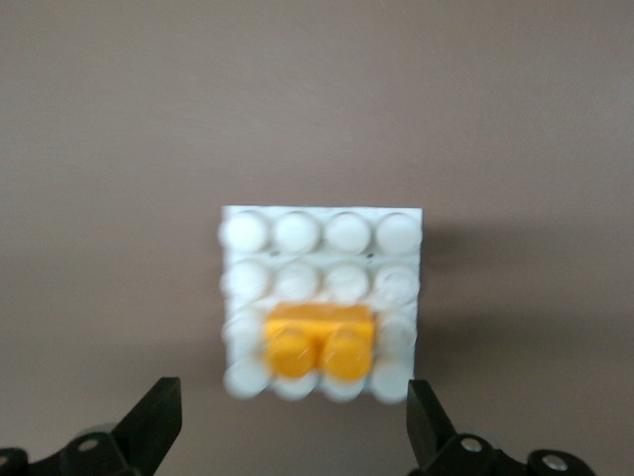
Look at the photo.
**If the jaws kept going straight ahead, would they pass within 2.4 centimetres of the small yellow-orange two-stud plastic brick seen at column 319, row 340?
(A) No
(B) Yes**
B

